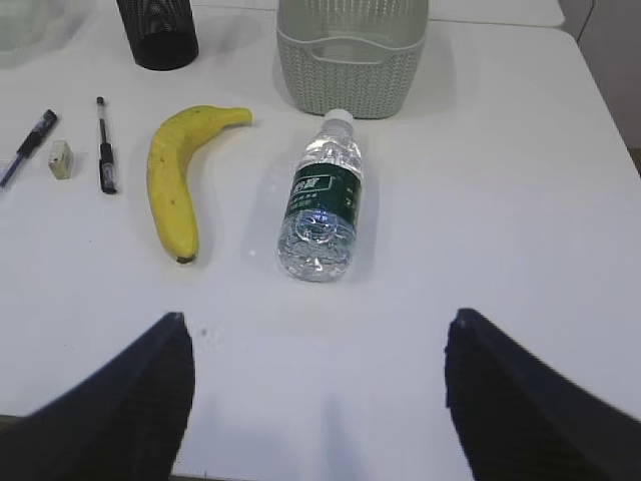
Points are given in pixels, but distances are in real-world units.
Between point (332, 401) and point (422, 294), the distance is 11.3 cm.
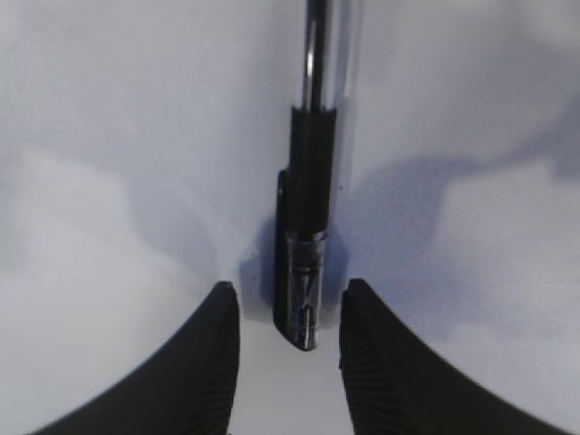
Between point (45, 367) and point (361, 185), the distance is 11.7 cm.
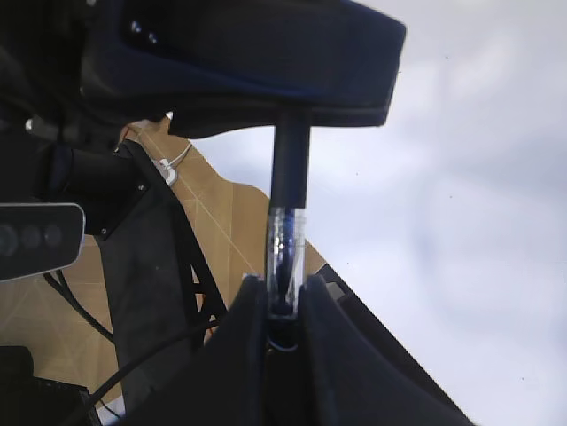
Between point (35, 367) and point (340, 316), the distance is 232.8 cm.
